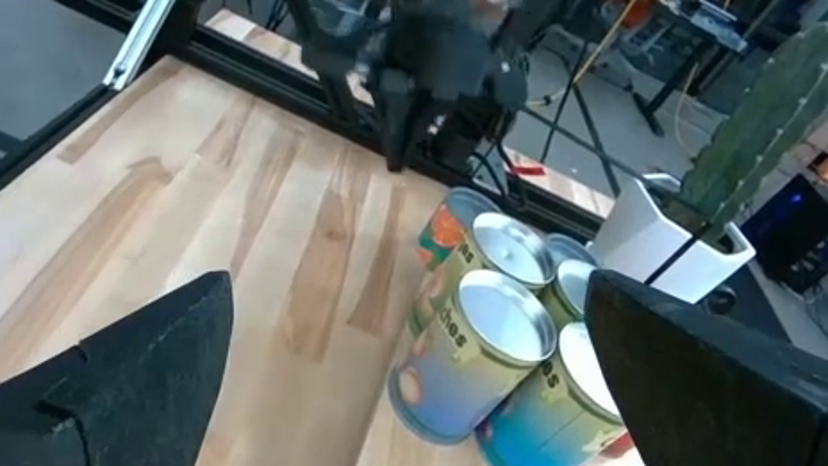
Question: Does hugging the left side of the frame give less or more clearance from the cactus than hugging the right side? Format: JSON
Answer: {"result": "more"}

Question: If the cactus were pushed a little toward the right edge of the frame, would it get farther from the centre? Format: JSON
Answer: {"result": "yes"}

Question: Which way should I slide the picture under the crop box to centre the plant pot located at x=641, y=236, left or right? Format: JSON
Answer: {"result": "left"}

